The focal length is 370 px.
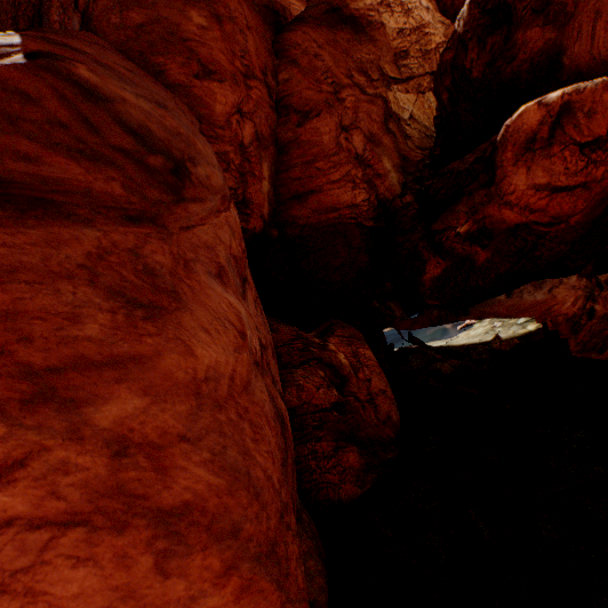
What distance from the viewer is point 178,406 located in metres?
7.12

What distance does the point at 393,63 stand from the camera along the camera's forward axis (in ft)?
62.9

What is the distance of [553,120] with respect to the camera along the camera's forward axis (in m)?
10.1

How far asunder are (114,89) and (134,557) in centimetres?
1074

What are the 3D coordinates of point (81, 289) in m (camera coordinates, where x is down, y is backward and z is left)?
(-0.23, -6.84, 4.02)

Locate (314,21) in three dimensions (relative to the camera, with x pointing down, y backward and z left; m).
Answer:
(-12.76, -17.52, -0.55)

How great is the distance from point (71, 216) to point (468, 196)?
11.5m

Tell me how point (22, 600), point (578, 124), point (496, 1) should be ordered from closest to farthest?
point (22, 600)
point (578, 124)
point (496, 1)

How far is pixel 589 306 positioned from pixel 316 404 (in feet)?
39.4

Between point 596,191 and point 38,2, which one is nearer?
point 596,191

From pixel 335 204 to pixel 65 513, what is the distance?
14.8m

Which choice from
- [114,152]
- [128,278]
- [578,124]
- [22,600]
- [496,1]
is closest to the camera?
[22,600]

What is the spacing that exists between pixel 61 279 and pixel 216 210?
16.9 ft

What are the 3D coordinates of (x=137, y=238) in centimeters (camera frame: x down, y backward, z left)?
(-144, -849, 371)

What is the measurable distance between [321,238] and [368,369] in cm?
679

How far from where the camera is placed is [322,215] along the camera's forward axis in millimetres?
17504

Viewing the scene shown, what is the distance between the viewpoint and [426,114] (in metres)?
19.7

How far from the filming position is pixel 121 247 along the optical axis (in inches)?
319

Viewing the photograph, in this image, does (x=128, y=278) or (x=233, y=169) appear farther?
(x=233, y=169)

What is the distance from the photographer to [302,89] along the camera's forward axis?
16.7 m

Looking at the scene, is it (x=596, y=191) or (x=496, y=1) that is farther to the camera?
(x=496, y=1)

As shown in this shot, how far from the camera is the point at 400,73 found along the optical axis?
19.3 m

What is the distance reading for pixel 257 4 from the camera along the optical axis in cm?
1645
